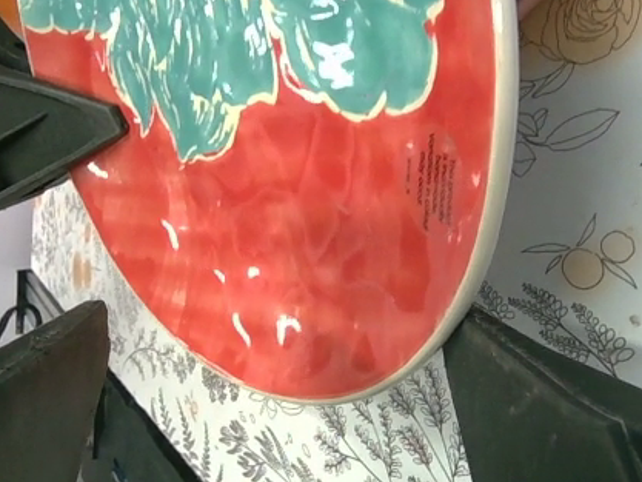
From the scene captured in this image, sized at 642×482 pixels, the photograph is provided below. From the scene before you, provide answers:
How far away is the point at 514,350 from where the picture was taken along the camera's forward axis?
4.29 inches

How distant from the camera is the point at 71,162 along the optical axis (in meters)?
0.244

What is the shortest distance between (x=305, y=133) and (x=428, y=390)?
97mm

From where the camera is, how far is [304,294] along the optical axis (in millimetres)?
186

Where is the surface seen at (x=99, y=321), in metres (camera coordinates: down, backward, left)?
(0.018, -0.136, 0.051)

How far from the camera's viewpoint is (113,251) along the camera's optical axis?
0.827 ft

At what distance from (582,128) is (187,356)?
276 millimetres

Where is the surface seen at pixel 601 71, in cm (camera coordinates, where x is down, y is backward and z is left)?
(-4.3, -15.8, -7.1)

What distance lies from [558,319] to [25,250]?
2.747 feet

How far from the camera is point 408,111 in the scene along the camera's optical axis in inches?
5.26

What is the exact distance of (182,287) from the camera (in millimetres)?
232

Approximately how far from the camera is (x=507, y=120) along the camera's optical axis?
0.339 feet

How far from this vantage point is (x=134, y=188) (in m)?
0.240

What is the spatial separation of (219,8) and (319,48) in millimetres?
41

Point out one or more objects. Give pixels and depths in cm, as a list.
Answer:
- plate [280,107]: 17.1 cm

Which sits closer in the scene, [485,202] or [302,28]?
[485,202]

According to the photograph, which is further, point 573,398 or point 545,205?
point 545,205

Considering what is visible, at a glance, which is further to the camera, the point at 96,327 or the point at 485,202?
the point at 96,327
